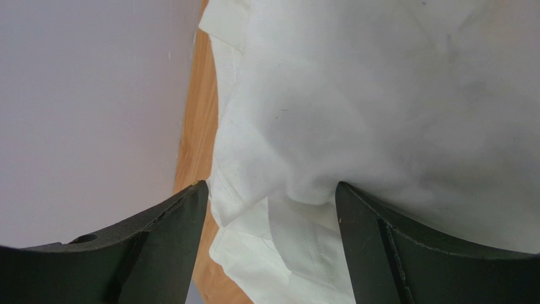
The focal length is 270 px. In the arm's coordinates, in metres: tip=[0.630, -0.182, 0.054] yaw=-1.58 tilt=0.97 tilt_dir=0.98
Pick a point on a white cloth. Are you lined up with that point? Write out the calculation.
White cloth: pixel (381, 95)
Spot straight below the gripper: (288, 183)
Error right in the image ≈ 0.040 m
Error up in the image ≈ 0.054 m
Image right, in the arm's axes = (cos(yaw), sin(yaw)) = (cos(-1.58), sin(-1.58)) = (-0.009, -1.000)
Image up, in the arm's axes = (-sin(yaw), cos(yaw)) = (1.000, -0.009)
Move = error right × image right + error up × image up = 0.040 × (-0.009, -1.000) + 0.054 × (1.000, -0.009) = (0.054, -0.040) m
New position = tip + move = (0.630, -0.182) + (0.054, -0.040) = (0.684, -0.222) m
Length of the move = √(0.054² + (-0.040)²) = 0.067 m
Lined up (within 0.02 m)? 0.067 ≥ 0.02, so no
